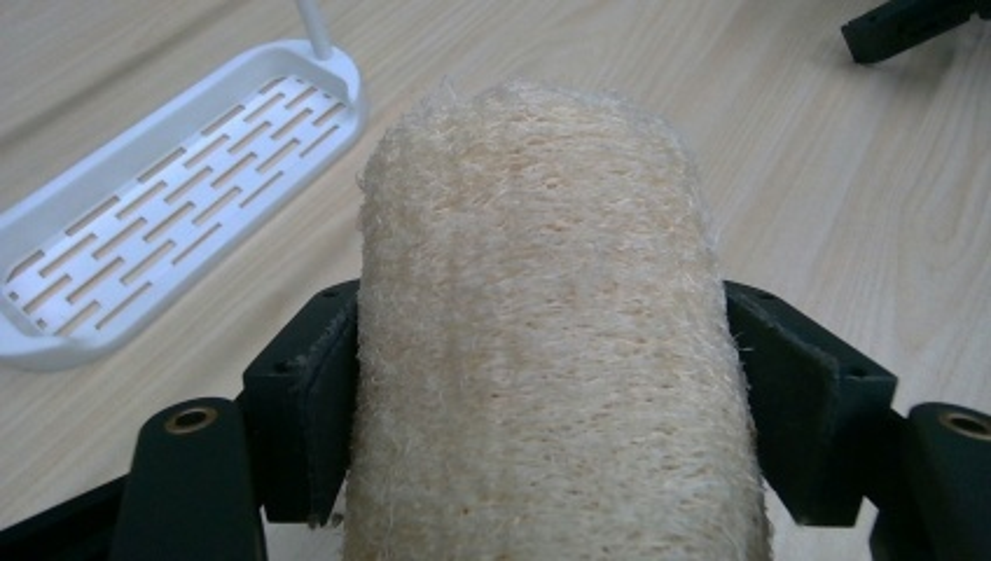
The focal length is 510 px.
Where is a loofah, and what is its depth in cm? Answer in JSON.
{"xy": [538, 340], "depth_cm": 6.3}
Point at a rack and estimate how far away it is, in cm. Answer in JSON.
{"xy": [164, 220], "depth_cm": 19.6}
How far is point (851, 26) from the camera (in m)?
0.222
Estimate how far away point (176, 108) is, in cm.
20.7
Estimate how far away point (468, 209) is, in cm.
7.1
